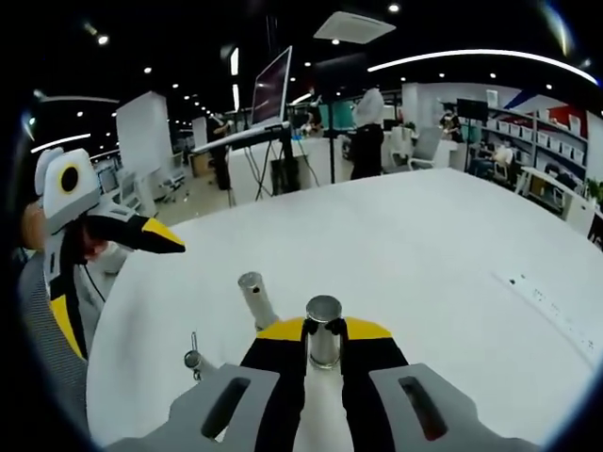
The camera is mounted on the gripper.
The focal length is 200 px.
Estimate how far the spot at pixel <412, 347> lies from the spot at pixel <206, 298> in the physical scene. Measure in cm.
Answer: 22.8 centimeters
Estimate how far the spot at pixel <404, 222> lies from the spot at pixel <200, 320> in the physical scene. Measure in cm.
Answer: 34.3 centimeters
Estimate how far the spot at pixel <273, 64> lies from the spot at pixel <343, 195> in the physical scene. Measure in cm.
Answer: 49.6 centimeters
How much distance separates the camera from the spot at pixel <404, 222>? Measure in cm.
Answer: 32.9 centimeters
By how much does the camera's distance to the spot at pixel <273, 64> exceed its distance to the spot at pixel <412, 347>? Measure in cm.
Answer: 33.2 centimeters
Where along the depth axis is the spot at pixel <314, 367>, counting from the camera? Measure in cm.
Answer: 13.6 centimeters
